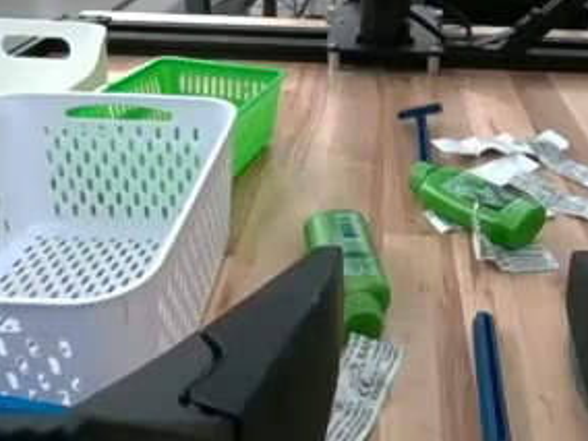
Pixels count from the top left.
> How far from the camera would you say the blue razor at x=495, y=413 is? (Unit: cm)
26.7 centimetres
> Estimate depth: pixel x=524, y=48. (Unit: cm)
68.0 centimetres
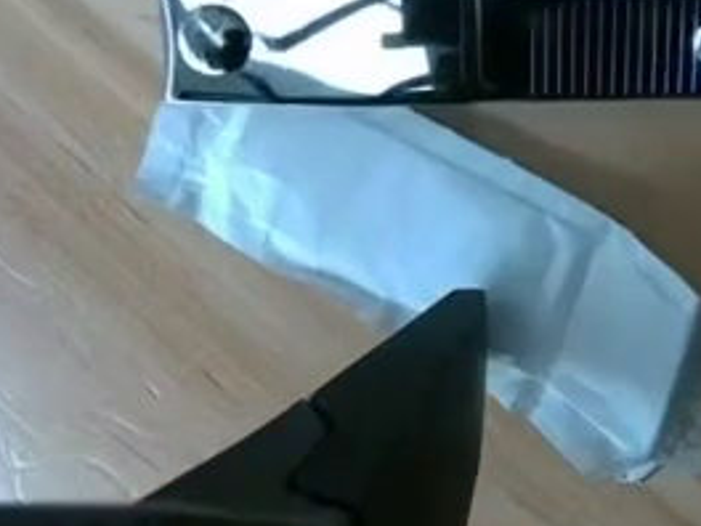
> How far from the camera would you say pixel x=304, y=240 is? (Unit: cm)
11.2 centimetres
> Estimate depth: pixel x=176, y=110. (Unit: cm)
11.3 centimetres
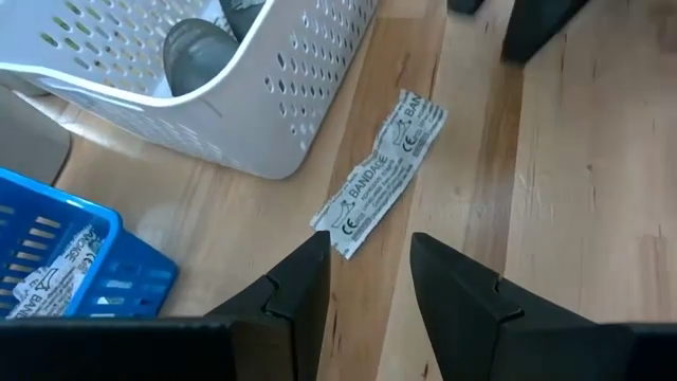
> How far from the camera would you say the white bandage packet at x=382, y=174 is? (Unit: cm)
17.2 centimetres
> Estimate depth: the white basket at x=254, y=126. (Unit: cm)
13.6 centimetres
